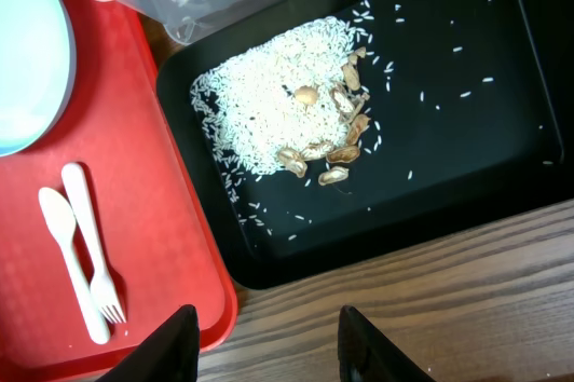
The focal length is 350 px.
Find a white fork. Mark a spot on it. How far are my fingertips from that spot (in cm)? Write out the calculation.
Where the fingertips would meet: at (266, 322), depth ≈ 9.5 cm
White fork: at (104, 292), depth ≈ 32.8 cm
Forward = object depth − fingertip depth = 32.8 − 9.5 = 23.3 cm
Right of the fingertips ≈ -15.4 cm
Down from the fingertips ≈ 5.9 cm
Total distance = √(forward² + right² + down²) = √(23.3² + (-15.4)² + 5.9²) = 28.5 cm
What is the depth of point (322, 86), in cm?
26.5
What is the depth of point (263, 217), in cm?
29.6
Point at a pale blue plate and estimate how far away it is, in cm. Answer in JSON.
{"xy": [1, 54], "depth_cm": 31.4}
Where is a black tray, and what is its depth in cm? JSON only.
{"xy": [509, 152], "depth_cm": 25.4}
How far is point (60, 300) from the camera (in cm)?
34.9
